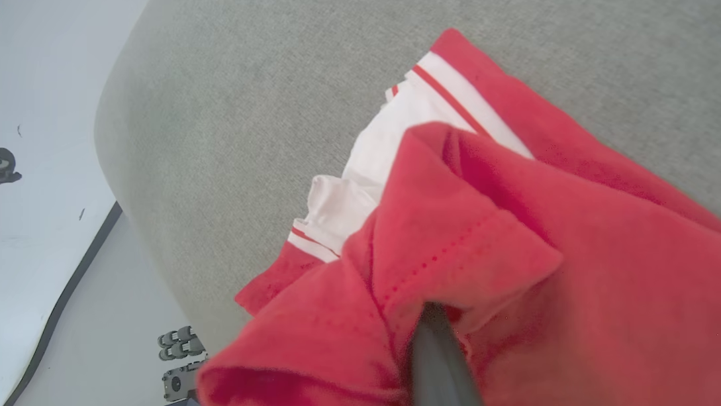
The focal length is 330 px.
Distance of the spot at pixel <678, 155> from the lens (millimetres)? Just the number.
128
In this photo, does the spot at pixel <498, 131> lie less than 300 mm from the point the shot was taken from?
yes
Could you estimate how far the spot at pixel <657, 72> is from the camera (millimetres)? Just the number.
137
